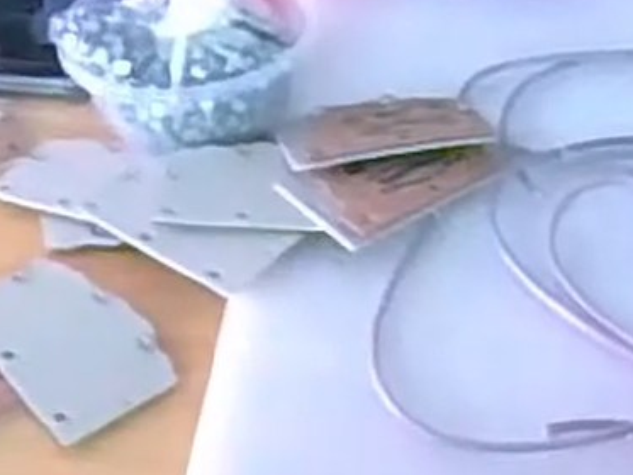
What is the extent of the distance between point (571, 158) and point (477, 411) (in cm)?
14.5

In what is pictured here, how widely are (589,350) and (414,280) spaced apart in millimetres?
72

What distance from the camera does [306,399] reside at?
18.32 inches

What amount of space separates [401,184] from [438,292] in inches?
2.32

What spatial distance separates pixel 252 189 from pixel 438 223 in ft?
0.251

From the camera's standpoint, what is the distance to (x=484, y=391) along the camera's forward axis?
1.535ft

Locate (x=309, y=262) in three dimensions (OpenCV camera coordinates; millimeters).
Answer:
(-3, 10, 516)

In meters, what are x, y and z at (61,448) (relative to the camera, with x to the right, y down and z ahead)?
(-0.092, 0.077, 0.470)

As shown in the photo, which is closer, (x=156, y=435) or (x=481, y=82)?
(x=156, y=435)

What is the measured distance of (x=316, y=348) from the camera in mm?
484

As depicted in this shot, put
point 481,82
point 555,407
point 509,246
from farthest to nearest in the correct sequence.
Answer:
point 481,82 → point 509,246 → point 555,407

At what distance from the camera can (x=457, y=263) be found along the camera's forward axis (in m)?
0.516

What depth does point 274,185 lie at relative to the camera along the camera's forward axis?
0.541 m

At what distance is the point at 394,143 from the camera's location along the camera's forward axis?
559 millimetres

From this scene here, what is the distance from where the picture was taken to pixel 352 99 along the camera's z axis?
23.14 inches

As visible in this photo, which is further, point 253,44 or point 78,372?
point 253,44

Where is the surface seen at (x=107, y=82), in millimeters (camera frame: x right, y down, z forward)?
(-88, -66, 557)

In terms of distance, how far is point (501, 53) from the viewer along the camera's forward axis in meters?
0.613

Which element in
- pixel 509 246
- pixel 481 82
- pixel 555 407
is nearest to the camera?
pixel 555 407

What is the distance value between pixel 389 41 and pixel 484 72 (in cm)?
4.7

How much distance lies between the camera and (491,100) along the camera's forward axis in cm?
58.8

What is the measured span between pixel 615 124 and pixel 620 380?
148mm

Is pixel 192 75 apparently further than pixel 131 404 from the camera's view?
Yes
